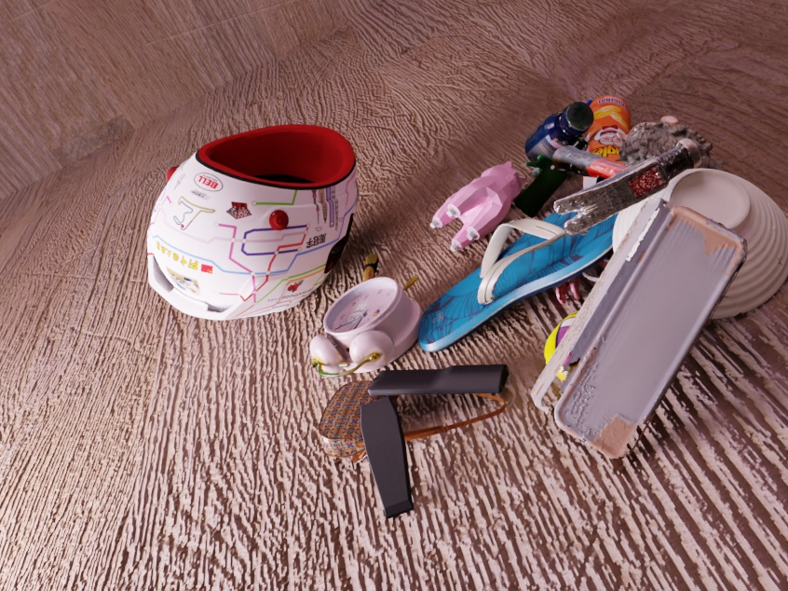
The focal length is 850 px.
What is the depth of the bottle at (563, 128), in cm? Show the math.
Opposite edges: (525, 152), (592, 111)
Physical size across the view ~ 10.8 cm
Size in the image = sqrt((592 - 525)**2 + (152 - 111)**2) = 79 px
Distance from the camera = focal length * physical size / size in the image = 850 * 10.8 / 79 = 116.2 cm
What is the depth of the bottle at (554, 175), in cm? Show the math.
Opposite edges: (582, 140), (522, 213)
Physical size across the view ~ 12.4 cm
Size in the image = sqrt((582 - 522)**2 + (213 - 140)**2) = 94 px
Distance from the camera = focal length * physical size / size in the image = 850 * 12.4 / 94 = 112.1 cm
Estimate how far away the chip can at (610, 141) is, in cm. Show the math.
Opposite edges: (605, 95), (594, 183)
Physical size across the view ~ 11.8 cm
Size in the image = sqrt((605 - 594)**2 + (183 - 95)**2) = 89 px
Distance from the camera = focal length * physical size / size in the image = 850 * 11.8 / 89 = 112.7 cm
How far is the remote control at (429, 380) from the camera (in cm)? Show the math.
Opposite edges: (372, 382), (507, 378)
Physical size across the view ~ 13.9 cm
Size in the image = sqrt((507 - 372)**2 + (382 - 378)**2) = 135 px
Distance from the camera = focal length * physical size / size in the image = 850 * 13.9 / 135 = 87.5 cm
